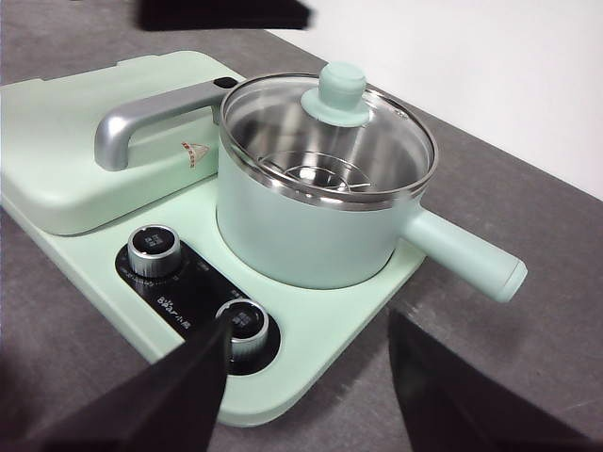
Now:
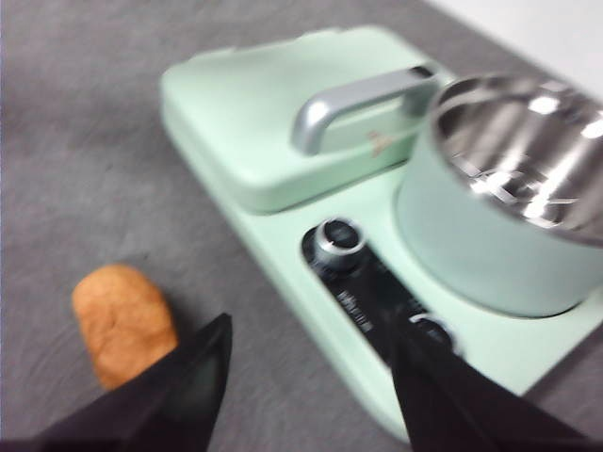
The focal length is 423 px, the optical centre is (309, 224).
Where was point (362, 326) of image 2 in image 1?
[182, 324]
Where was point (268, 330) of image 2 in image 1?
[96, 355]
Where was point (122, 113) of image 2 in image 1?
out of view
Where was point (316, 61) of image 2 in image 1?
[129, 86]
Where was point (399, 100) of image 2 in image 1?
[210, 114]
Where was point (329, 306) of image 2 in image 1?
[146, 312]
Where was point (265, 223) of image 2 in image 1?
[75, 243]
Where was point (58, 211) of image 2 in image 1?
out of view
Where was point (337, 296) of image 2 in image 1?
[157, 301]
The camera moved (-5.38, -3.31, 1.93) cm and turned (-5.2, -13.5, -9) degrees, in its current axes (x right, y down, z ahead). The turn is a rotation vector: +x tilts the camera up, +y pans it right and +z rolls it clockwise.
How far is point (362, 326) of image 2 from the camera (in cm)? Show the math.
In image 1: (182, 324)
Lens distortion: small
Corrected for the turn = (182, 324) rotated by (5.2, 13.5, 9) degrees = (276, 269)
Shift in x = 276 − 362 = -86 px
Pixels from centre = 276 − 309 = -33 px
Depth = (focal length × move right − pixels from centre × move ahead) / shift = (423 × (-5.38) − (-33) × 1.93) / (-86) = (-2275.74 − (-63.69)) / (-86) = -2212.05 / (-86) = 25.7 cm
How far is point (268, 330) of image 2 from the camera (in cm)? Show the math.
In image 1: (96, 355)
Lens distortion: small
Corrected for the turn = (96, 355) rotated by (5.2, 13.5, 9) degrees = (199, 281)
Shift in x = 199 − 268 = -69 px
Pixels from centre = 199 − 309 = -110 px
Depth = (focal length × move right − pixels from centre × move ahead) / shift = (423 × (-5.38) − (-110) × 1.93) / (-69) = (-2275.74 − (-212.3)) / (-69) = -2063.44 / (-69) = 29.9 cm
